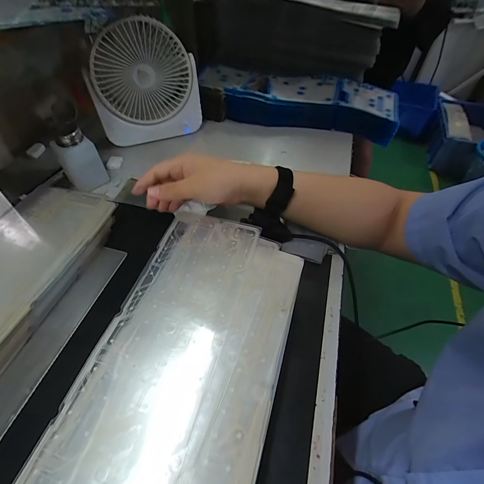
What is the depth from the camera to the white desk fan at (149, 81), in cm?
51.0
